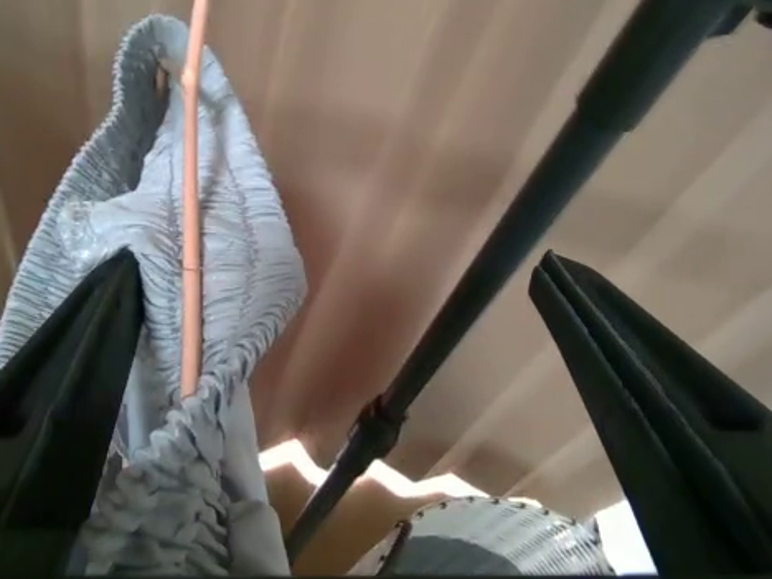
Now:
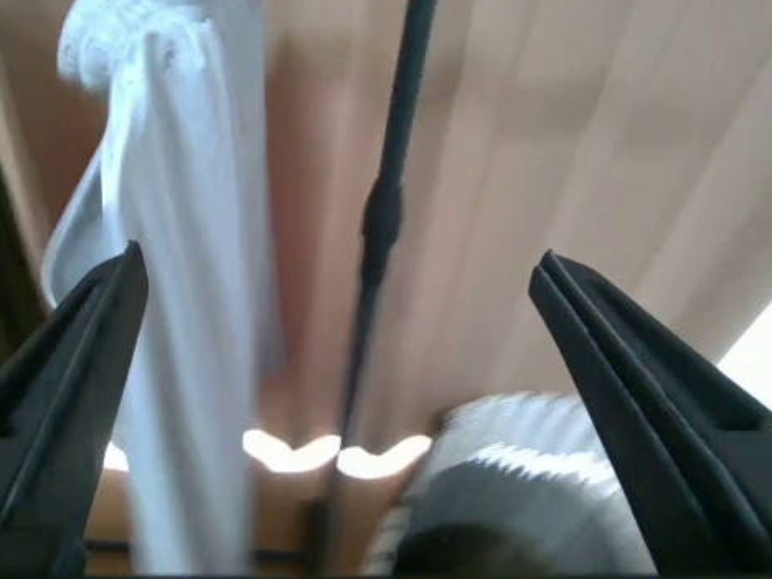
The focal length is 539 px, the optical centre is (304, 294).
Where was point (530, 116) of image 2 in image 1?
[573, 228]
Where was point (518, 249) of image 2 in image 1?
[519, 336]
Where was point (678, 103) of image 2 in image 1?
[734, 246]
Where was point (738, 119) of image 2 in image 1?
out of view
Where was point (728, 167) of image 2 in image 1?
[760, 313]
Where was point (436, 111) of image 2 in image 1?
[472, 207]
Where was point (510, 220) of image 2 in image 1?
[519, 311]
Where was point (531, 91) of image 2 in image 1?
[583, 207]
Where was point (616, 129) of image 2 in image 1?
[659, 255]
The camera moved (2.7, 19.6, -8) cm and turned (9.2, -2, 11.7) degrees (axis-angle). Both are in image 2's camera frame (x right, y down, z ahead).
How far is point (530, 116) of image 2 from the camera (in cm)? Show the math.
In image 1: (573, 228)
Lens distortion: small
With the camera's turn undone = (573, 228) rotated by (-9.2, 2, -11.7) degrees = (582, 259)
Shift in y = 259 − 116 = 143 px
Pixels from centre = 259 − 294 = -35 px
Depth = (focal length × move down − pixels from centre × move ahead) ÷ shift = (539 × 19.6 − (-35) × (-8)) ÷ 143 = (10564.4 − 280) ÷ 143 = 10284.4 ÷ 143 = 71.9 cm
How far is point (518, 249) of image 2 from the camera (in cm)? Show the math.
In image 1: (519, 336)
Lens distortion: small
With the camera's turn undone = (519, 336) rotated by (-9.2, 2, -11.7) degrees = (559, 377)
Shift in y = 377 − 249 = 128 px
Pixels from centre = 377 − 294 = 83 px
Depth = (focal length × move down − pixels from centre × move ahead) ÷ shift = (539 × 19.6 − 83 × (-8)) ÷ 128 = (10564.4 − (-664)) ÷ 128 = 11228.4 ÷ 128 = 87.7 cm
